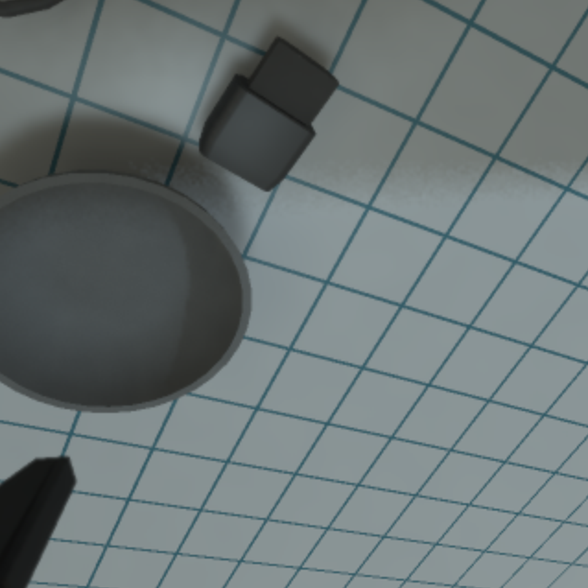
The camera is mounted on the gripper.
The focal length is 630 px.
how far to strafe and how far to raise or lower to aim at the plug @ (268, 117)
left by 0.021 metres; up by 0.023 metres
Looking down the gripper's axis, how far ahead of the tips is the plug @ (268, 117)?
0.116 metres
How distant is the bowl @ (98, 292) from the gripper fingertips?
0.154 metres
